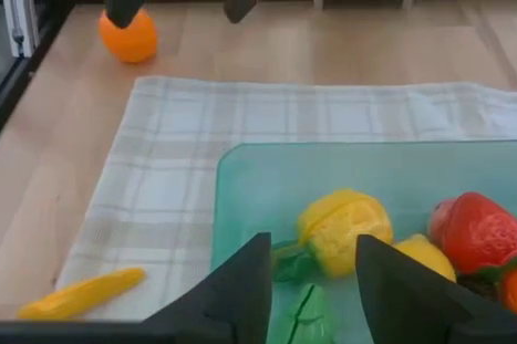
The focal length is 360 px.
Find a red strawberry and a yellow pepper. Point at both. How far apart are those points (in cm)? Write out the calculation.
Red strawberry: at (476, 233), depth ~ 19.5 cm
Yellow pepper: at (343, 228), depth ~ 20.3 cm
Difference across the image ~ 7.1 cm
Depth difference = 20.3 - 19.5 = 0.8 cm
Total distance = sqrt(difference across the image**2 + depth difference**2) = sqrt(7.1**2 + 0.8**2) = 7.1 cm
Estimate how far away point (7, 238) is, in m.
0.25
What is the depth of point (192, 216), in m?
0.26
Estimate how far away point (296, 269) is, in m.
0.21
